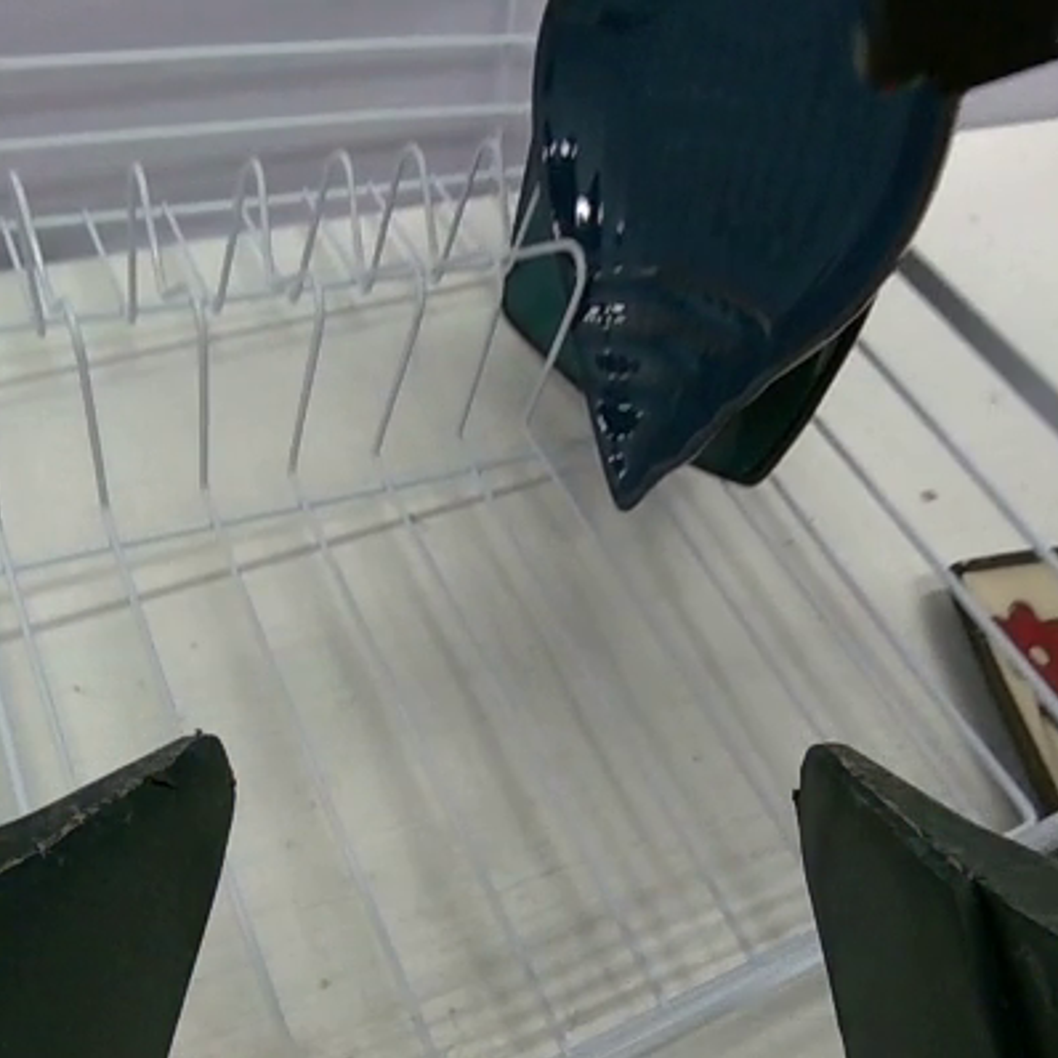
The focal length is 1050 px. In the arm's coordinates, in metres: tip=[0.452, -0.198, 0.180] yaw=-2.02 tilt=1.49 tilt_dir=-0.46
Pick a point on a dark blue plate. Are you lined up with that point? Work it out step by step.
Dark blue plate: at (740, 187)
Where the gripper would land if it went straight down: (437, 1046)
Error right in the image ≈ 0.061 m
Error up in the image ≈ 0.195 m
Image right, in the arm's axes = (cos(yaw), sin(yaw)) = (cos(-2.02), sin(-2.02)) = (-0.434, -0.901)
Image up, in the arm's axes = (-sin(yaw), cos(yaw)) = (0.901, -0.434)
Move = error right · image right + error up · image up = 0.061 · (-0.434, -0.901) + 0.195 · (0.901, -0.434) = (0.149, -0.140) m
New position = tip + move = (0.452, -0.198) + (0.149, -0.140) = (0.601, -0.338) m
Length of the move = √(0.149² + (-0.140)²) = 0.204 m
Lined up (within 0.02 m)? 0.204 ≥ 0.02, so no
